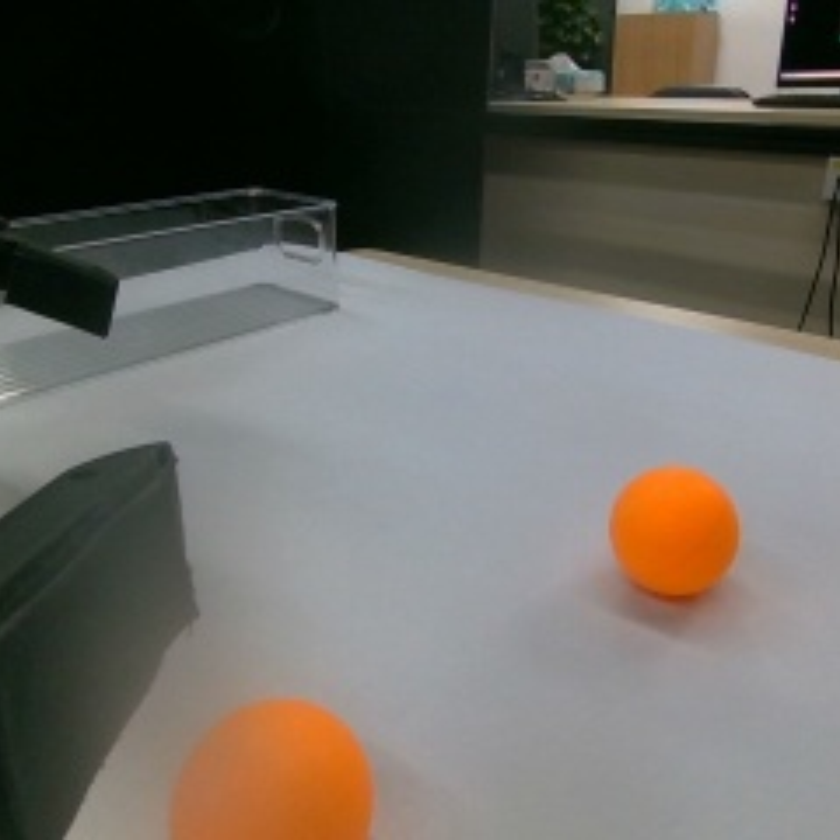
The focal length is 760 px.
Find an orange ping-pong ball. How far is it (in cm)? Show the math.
Pixel: (278, 771)
Endpoints: (183, 770), (369, 770)
Apparent span = 369 − 183 = 186 px
Real span ≈ 3.6 cm
Distance = focal length × real span ÷ apparent span = 760 × 3.6 ÷ 186 = 14.7 cm
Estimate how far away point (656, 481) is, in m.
0.232
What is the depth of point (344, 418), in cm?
36.6
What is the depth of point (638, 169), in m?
1.577
